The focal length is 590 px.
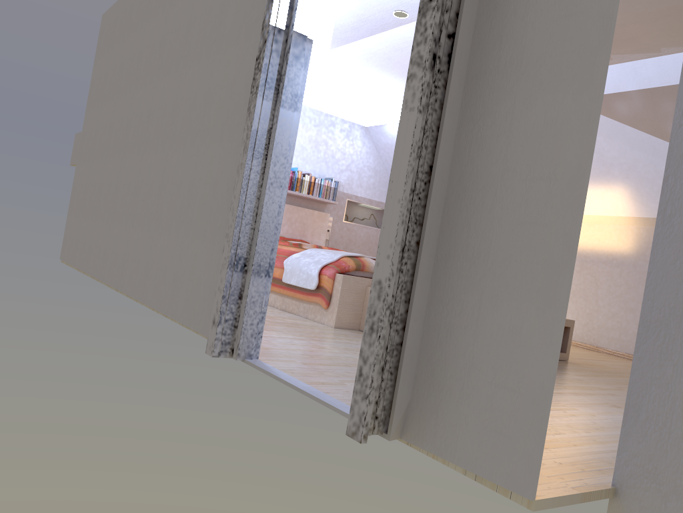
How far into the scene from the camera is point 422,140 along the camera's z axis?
1.63 m

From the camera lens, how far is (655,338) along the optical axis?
1.48 m

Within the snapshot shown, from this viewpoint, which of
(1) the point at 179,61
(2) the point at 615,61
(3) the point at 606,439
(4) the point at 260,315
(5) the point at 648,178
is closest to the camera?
(3) the point at 606,439

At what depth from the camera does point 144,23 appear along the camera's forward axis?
445 centimetres

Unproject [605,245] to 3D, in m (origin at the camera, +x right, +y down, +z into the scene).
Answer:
(2.58, -0.11, 5.77)

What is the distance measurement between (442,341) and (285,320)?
2.37m

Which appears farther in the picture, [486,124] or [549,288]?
[486,124]

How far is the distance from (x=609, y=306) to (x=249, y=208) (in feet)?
14.7

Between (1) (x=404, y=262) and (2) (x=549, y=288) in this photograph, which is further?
(1) (x=404, y=262)

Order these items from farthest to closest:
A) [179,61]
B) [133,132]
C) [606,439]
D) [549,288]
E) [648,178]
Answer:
[648,178] → [133,132] → [179,61] → [606,439] → [549,288]

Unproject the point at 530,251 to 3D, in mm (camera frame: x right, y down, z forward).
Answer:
(446, -12, 1396)

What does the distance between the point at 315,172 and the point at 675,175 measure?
5.96 meters

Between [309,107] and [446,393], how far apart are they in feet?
19.8

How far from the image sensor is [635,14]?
3912 millimetres

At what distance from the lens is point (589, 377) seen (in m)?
3.63

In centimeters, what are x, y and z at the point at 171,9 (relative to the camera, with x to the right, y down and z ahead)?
(-114, -165, 396)

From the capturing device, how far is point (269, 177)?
2325mm

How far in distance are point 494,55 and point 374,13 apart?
10.9 feet

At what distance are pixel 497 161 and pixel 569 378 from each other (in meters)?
2.34

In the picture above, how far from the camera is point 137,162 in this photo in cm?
407

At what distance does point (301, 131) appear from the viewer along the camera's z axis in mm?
7112

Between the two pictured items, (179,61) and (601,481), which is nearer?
(601,481)

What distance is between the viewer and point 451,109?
1.63 meters
